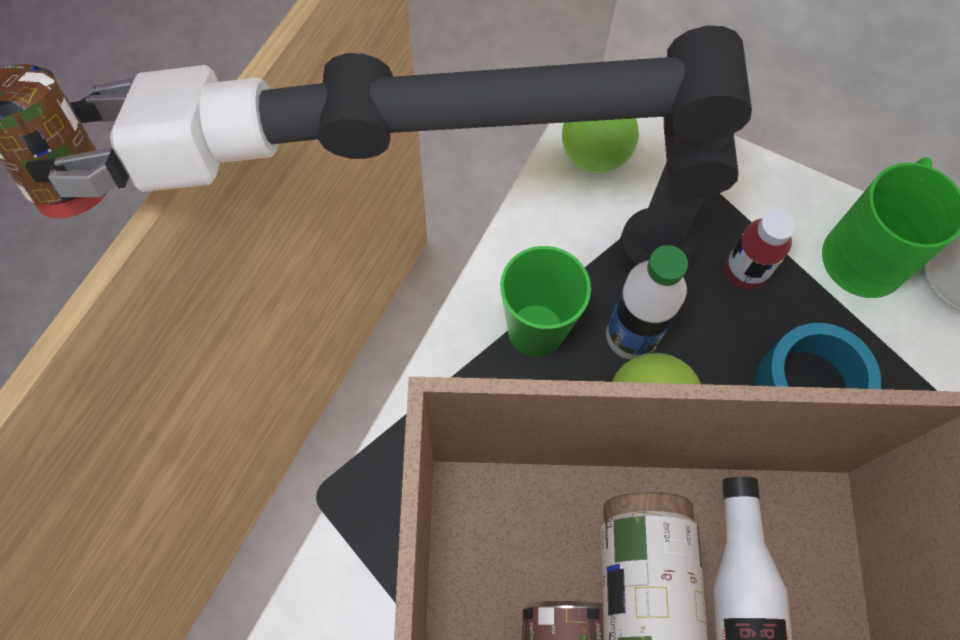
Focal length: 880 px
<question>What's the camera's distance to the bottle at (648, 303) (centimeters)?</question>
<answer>~72.8cm</answer>
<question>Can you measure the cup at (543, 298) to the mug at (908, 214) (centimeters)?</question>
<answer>~36.7cm</answer>
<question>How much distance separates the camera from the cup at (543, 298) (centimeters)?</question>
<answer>~84.2cm</answer>
